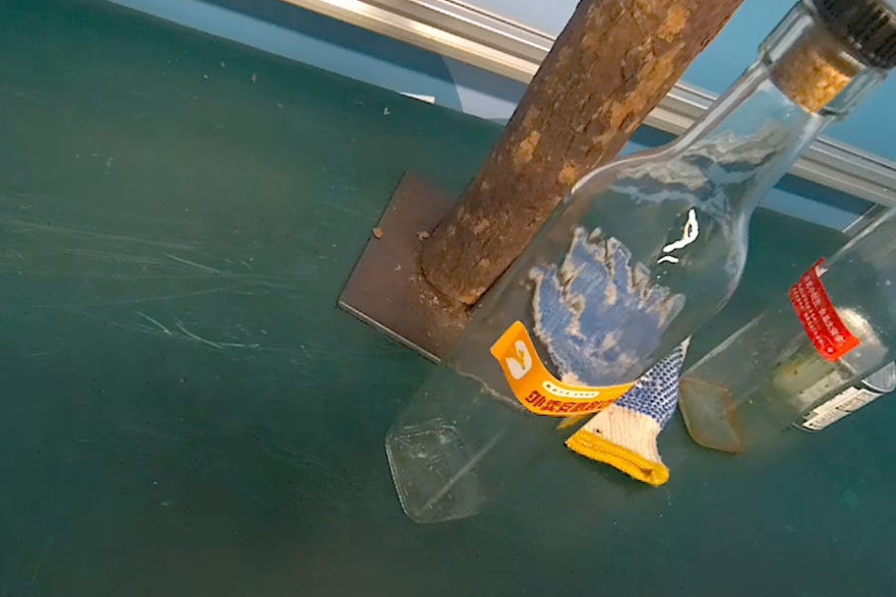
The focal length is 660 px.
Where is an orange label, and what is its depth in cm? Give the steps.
Location: (546, 395)
Opposite edges: (491, 348), (603, 408)
Size in the image = √((603 − 491)² + (408 − 348)²) = 127 px
True size ≈ 4.8 cm
Depth = focal length × true size ÷ size in the image = 660 × 4.8 ÷ 127 = 24.9 cm
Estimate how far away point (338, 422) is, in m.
0.348
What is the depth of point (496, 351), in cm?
25.8
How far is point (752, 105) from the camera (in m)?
0.185
